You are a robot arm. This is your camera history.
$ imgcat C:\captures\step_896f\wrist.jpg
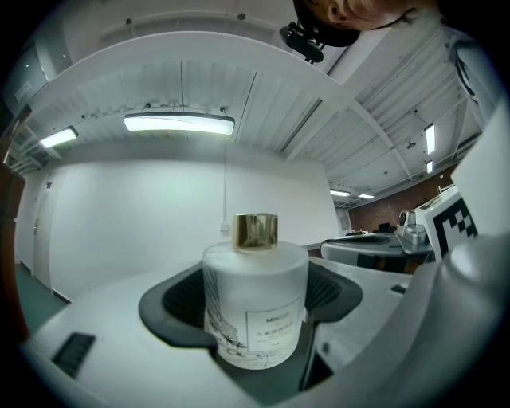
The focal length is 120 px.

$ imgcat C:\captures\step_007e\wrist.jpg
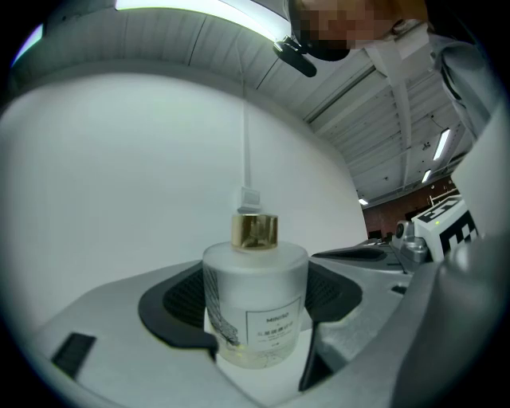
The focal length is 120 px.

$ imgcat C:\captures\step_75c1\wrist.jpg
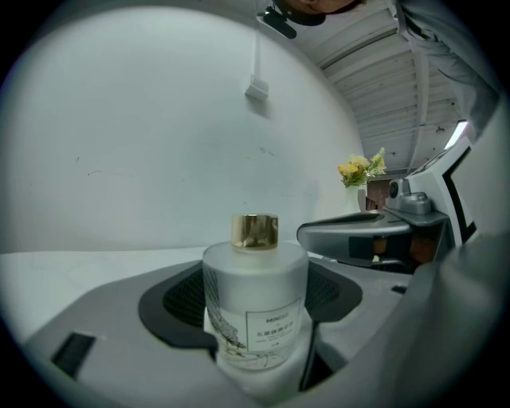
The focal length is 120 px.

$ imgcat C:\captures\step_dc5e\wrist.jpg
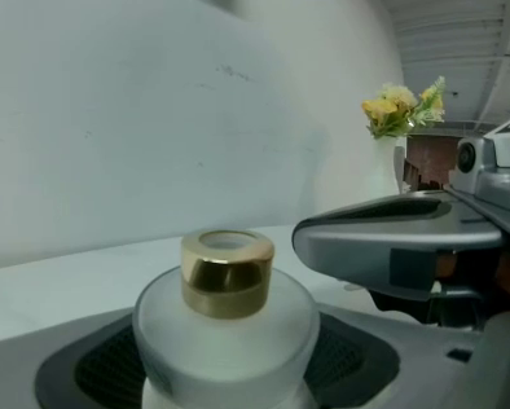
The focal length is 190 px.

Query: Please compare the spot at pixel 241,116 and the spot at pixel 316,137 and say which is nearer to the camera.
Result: The spot at pixel 241,116
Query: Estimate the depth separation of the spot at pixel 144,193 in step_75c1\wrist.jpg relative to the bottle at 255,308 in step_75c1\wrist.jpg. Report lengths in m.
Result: About 0.16 m
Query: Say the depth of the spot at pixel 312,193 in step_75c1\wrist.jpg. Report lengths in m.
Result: About 0.55 m
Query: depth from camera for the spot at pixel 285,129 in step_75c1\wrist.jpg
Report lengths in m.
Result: About 0.46 m
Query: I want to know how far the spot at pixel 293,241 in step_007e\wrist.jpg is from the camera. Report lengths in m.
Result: About 0.55 m
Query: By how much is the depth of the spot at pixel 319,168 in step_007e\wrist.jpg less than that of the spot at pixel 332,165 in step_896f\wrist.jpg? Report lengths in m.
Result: 1.35 m
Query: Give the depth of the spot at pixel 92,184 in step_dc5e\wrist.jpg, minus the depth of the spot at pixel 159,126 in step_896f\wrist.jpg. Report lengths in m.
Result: -0.62 m
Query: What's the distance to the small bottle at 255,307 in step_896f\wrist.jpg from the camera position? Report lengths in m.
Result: About 0.07 m
